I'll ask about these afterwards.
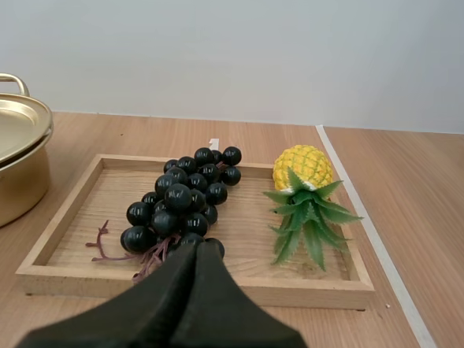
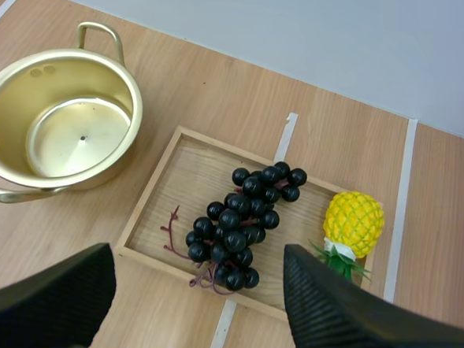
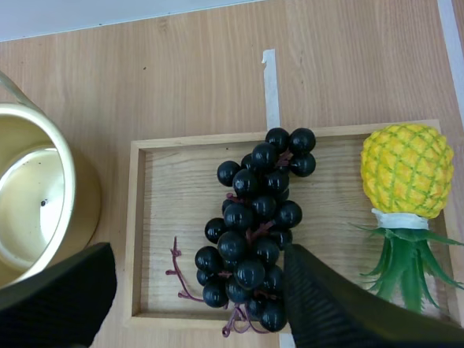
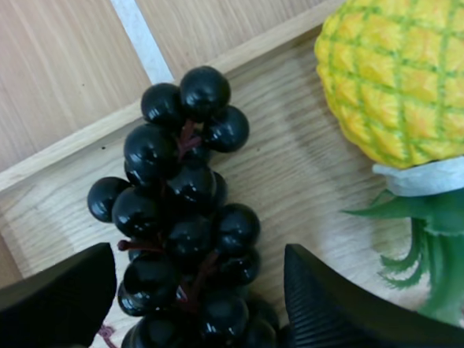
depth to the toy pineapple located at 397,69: 91 mm.
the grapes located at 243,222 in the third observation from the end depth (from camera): 319 mm.
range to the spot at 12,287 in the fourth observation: 76 mm.
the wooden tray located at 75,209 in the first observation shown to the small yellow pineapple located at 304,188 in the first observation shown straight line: 211 mm.
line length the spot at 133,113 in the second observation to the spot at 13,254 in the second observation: 199 mm.
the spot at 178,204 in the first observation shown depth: 228 mm.
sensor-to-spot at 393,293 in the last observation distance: 152 mm.
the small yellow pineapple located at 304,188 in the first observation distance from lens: 259 mm.
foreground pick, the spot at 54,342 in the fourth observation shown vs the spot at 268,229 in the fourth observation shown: The spot at 54,342 in the fourth observation shown.
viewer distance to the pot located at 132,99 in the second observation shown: 323 mm.
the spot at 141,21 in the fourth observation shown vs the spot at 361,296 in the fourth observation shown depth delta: 89 mm.
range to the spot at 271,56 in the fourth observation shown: 143 mm.
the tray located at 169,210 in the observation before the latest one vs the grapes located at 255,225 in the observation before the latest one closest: The grapes.
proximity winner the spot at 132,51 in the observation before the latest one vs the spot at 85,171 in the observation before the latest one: The spot at 85,171 in the observation before the latest one.
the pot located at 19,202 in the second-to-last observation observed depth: 314 mm.
